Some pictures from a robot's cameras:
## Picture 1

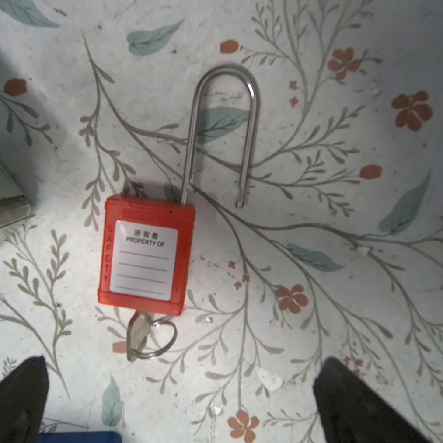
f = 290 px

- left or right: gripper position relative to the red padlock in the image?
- right
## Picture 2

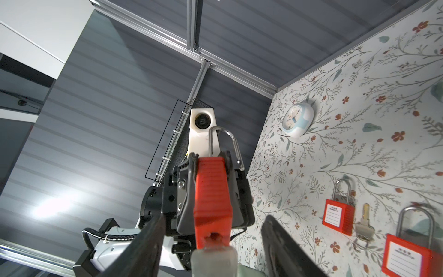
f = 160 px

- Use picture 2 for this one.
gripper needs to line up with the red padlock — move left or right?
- right
